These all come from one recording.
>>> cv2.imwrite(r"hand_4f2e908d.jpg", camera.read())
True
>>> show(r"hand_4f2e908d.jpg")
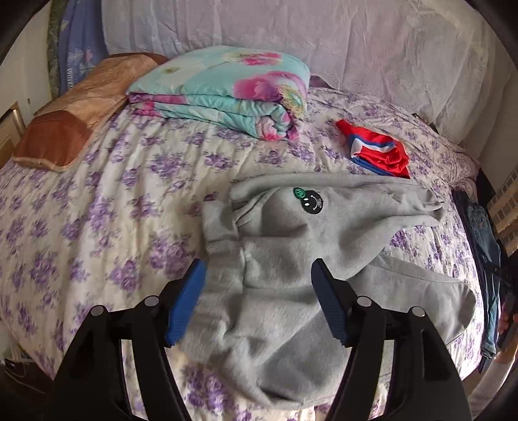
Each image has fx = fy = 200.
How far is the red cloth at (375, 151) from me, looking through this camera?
Roughly 45.7 cm.

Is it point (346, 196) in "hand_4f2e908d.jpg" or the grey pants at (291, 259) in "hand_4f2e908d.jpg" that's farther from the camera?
point (346, 196) in "hand_4f2e908d.jpg"

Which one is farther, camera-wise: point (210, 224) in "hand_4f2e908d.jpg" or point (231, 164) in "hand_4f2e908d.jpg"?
That's point (231, 164) in "hand_4f2e908d.jpg".

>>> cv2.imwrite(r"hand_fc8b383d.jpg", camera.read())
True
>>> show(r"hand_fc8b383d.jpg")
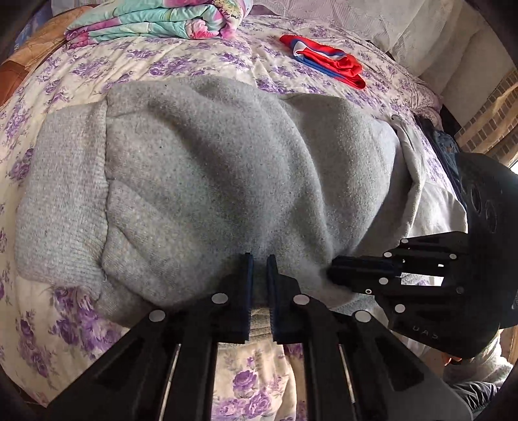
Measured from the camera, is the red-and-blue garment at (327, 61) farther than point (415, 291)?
yep

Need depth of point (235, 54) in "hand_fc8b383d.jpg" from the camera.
I'd estimate 25.5 cm.

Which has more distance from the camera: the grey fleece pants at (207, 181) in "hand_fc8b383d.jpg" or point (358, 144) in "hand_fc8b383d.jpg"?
Point (358, 144) in "hand_fc8b383d.jpg" lies farther out.

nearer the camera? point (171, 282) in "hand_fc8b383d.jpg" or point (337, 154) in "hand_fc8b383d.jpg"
Point (171, 282) in "hand_fc8b383d.jpg", by the look of it.

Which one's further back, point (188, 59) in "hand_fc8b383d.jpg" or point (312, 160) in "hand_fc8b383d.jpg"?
The farther one is point (188, 59) in "hand_fc8b383d.jpg".

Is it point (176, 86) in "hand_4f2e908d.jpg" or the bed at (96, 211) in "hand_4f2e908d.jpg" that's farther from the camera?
Point (176, 86) in "hand_4f2e908d.jpg", by depth.

